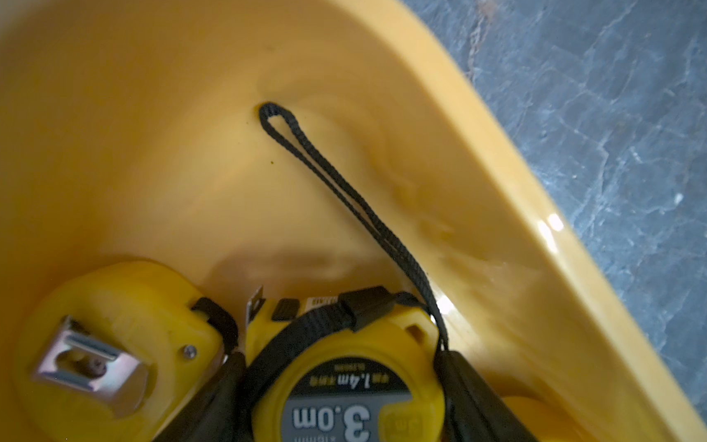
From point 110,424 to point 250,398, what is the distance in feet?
0.17

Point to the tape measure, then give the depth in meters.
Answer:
[327, 419], 0.075 meters

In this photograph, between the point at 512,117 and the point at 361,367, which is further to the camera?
the point at 512,117

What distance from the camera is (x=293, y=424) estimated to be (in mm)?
75

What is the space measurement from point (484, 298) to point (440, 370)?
31 millimetres

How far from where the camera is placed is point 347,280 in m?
0.11

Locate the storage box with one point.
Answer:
[476, 189]

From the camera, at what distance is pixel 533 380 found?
0.376 feet

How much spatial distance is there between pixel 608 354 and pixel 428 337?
43 millimetres

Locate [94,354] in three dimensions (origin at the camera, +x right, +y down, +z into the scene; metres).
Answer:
(-0.079, 0.038, 0.081)

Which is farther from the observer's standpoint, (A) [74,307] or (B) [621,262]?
(B) [621,262]

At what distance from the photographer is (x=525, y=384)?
0.12 meters

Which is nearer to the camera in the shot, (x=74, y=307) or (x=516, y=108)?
(x=74, y=307)

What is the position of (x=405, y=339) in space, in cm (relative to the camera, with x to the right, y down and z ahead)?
(1.5, 3.2, 8.2)

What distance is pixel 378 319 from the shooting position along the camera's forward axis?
0.08m

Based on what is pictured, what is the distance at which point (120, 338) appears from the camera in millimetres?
83

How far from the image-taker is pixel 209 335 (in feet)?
0.29

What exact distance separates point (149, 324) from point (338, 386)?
61 millimetres

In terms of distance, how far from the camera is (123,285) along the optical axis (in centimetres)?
8.3
